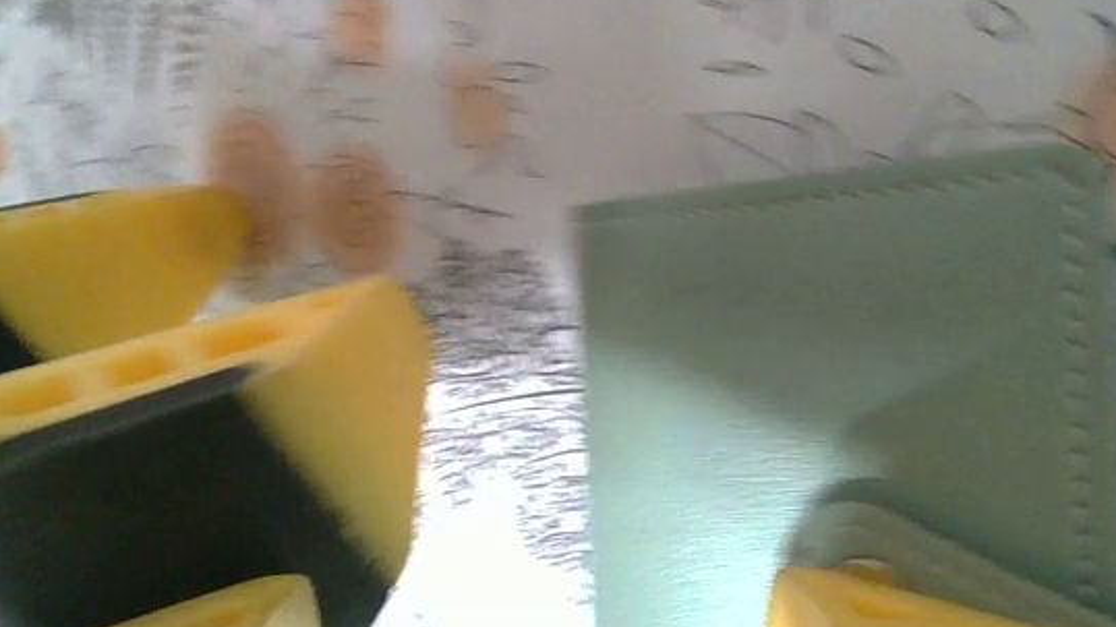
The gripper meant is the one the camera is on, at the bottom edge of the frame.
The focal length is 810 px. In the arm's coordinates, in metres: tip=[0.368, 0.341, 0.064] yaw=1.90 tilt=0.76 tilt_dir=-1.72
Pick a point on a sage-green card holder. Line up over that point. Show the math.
Sage-green card holder: at (885, 338)
Spot straight below the gripper: (707, 510)
Error right in the image ~ 0.026 m
Error up in the image ~ 0.029 m
Image right, in the arm's axes = (cos(yaw), sin(yaw)) = (cos(1.90), sin(1.90)) = (-0.323, 0.946)
Image up, in the arm's axes = (-sin(yaw), cos(yaw)) = (-0.946, -0.323)
Move = error right * image right + error up * image up = 0.026 * (-0.323, 0.946) + 0.029 * (-0.946, -0.323) = (-0.036, 0.015) m
New position = tip + move = (0.368, 0.341) + (-0.036, 0.015) = (0.332, 0.356) m
Length of the move = sqrt((-0.036)**2 + 0.015**2) = 0.039 m
Lined up before moving (within 0.02 m)? 0.039 >= 0.02, so no
